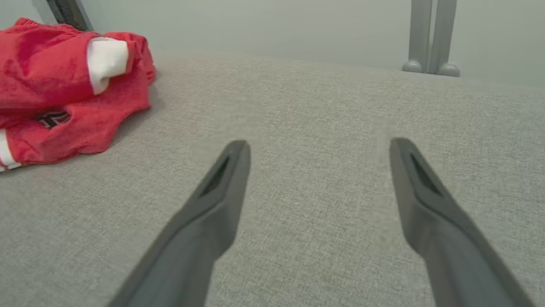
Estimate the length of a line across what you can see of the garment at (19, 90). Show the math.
True span ~ 13.3 cm
Edge pixels: (1, 30), (42, 163)
Apparent span = sqrt((42 - 1)**2 + (163 - 30)**2) = 139 px
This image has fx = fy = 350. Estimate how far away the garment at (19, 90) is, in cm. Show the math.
Depth = focal length * true span / apparent span = 350 * 13.3 / 139 = 33.5 cm
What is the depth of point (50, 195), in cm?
29.3
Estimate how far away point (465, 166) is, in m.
0.260
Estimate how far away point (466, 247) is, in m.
0.071
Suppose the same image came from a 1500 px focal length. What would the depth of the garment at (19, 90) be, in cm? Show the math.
Depth = focal length * true span / apparent span = 1500 * 13.3 / 139 = 143.5 cm
